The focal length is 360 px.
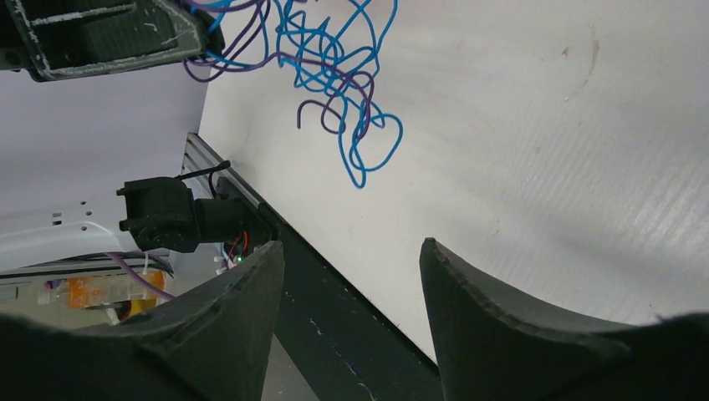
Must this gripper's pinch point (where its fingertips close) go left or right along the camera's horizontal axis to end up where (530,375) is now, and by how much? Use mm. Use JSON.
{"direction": "right", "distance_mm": 30}

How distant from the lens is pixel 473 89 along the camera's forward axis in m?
0.261

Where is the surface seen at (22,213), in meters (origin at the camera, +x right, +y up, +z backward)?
(-0.605, -0.028, -0.657)

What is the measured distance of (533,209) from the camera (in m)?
0.226

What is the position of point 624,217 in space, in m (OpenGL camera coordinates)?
(0.147, -0.010, -0.190)

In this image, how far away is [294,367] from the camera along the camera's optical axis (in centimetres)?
41.6

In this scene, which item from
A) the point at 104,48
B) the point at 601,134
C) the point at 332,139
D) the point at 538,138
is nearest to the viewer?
the point at 104,48

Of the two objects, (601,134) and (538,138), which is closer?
(601,134)

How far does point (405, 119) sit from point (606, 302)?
7.58 inches

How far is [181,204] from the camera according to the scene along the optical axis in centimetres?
45.7

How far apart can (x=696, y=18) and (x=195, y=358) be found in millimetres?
253

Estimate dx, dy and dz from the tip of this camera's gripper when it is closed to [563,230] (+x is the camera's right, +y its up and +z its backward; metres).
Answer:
(0.128, -0.001, -0.063)

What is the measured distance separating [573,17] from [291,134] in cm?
31.0

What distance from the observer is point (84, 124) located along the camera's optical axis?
2.102 ft

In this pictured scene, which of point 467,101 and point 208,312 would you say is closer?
point 208,312

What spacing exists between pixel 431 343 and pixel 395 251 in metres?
0.079

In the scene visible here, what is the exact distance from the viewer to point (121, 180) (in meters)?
0.725

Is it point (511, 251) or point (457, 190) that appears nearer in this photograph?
point (511, 251)

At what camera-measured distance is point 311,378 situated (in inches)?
15.34

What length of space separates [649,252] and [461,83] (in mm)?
161

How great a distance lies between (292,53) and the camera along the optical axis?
44.8 cm

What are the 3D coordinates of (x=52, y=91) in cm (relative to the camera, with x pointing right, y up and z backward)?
(-49.5, 17.6, -59.2)

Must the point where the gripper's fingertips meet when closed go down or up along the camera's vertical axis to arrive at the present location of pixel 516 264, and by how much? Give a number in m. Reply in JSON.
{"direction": "down", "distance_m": 0.025}

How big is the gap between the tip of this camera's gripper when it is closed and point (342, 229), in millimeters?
214

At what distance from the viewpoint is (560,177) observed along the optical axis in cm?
21.5

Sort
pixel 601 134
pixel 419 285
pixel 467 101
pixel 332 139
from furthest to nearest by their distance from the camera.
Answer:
pixel 332 139, pixel 419 285, pixel 467 101, pixel 601 134

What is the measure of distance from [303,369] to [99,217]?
29.2 centimetres
